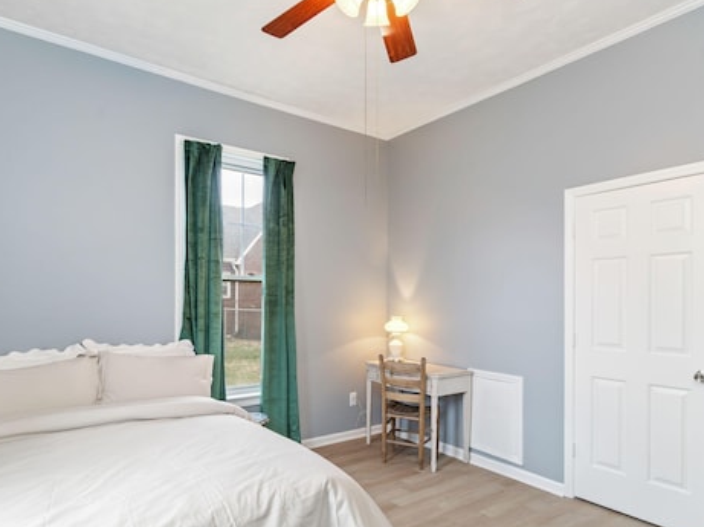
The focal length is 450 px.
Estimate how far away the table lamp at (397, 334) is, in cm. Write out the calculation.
Endpoints: (394, 315), (400, 359)
Actual size ≈ 40.3 cm
Size in the image = √((400 − 394)² + (359 − 315)²) = 44 px
Depth = focal length × actual size / size in the image = 450 × 40.3 / 44 = 412.2 cm
